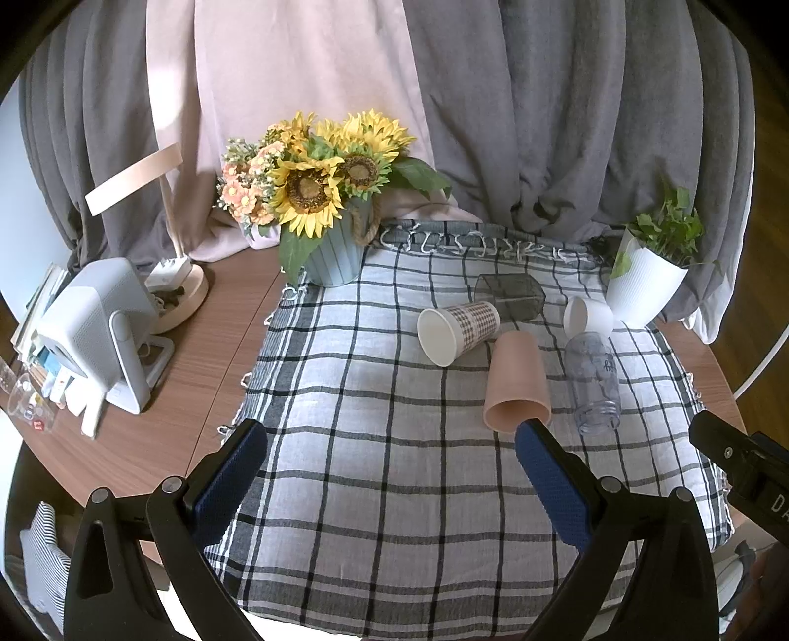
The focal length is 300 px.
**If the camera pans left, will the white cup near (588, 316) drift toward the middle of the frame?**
no

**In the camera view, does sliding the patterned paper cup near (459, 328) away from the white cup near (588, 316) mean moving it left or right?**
left

